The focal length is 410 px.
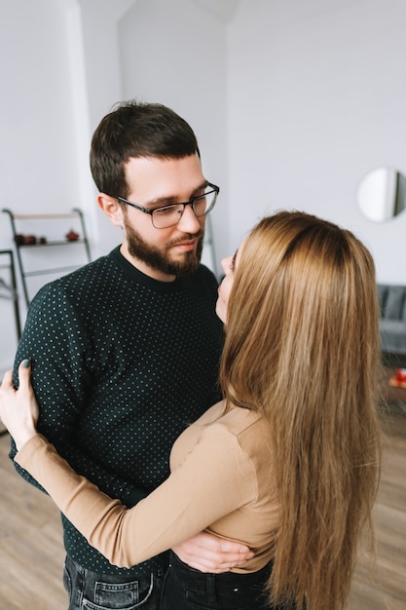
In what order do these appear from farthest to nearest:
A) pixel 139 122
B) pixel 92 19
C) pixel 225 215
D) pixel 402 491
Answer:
pixel 225 215, pixel 92 19, pixel 402 491, pixel 139 122

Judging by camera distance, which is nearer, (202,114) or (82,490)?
(82,490)

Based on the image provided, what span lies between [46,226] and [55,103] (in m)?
1.06

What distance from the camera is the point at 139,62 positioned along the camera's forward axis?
4273 millimetres

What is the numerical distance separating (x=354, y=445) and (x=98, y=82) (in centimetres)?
391

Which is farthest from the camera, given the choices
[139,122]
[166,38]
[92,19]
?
[166,38]

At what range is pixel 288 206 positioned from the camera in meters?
5.11

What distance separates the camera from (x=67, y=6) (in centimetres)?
351

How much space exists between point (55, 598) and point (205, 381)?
141 centimetres

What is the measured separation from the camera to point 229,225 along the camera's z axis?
5.78 m

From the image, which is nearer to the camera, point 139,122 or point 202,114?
point 139,122

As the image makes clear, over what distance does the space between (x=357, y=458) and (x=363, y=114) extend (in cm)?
451

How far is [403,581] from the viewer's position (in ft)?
5.98

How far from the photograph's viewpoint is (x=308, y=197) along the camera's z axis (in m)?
4.94

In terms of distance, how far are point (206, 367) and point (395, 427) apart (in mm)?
2618

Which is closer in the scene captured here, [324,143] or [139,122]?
[139,122]

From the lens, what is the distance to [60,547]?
6.57 feet

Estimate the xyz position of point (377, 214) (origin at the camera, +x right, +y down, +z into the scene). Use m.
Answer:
(1.90, -0.98, 4.49)

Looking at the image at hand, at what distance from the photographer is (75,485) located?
761 millimetres

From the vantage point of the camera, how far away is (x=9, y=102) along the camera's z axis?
3.29 m

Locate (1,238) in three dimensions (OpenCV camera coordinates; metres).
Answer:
(-1.65, -0.55, 3.38)

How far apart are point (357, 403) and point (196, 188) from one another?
584 millimetres

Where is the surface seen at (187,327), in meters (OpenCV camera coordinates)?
(-0.04, 0.06, 1.06)
